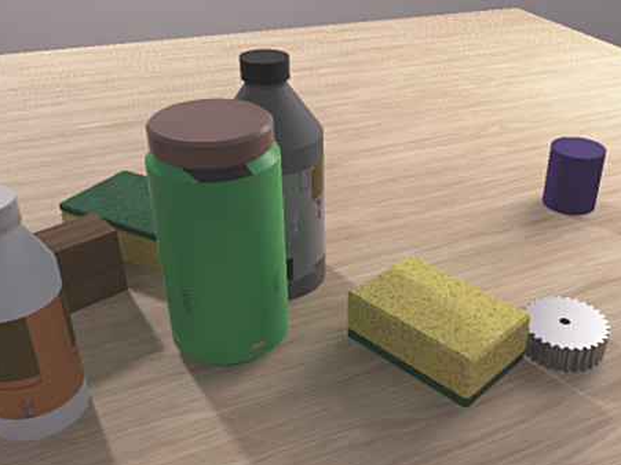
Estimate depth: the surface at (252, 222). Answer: It's roughly 38.0 centimetres from the lens.
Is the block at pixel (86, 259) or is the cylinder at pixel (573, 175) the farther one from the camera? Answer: The cylinder is further away.
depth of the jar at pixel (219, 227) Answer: The camera is 37.4 centimetres from the jar at pixel (219, 227).
